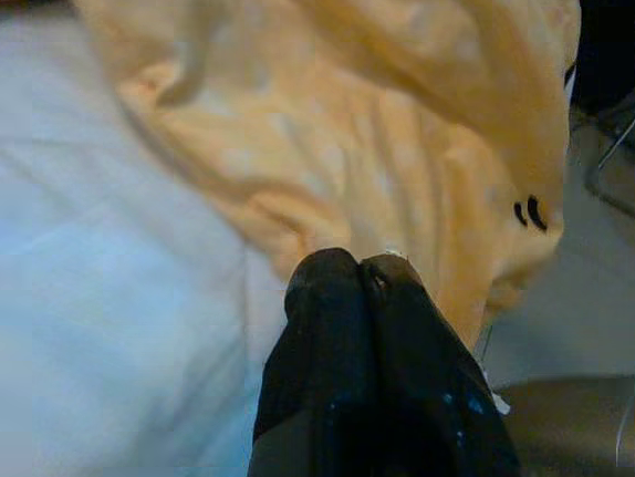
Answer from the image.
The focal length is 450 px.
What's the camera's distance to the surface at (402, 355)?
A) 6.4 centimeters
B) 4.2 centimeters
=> A
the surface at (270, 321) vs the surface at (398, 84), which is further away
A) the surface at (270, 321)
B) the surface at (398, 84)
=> B
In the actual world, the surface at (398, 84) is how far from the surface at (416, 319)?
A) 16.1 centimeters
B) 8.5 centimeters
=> A
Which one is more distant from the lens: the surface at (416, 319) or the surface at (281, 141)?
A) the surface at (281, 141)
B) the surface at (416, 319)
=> A
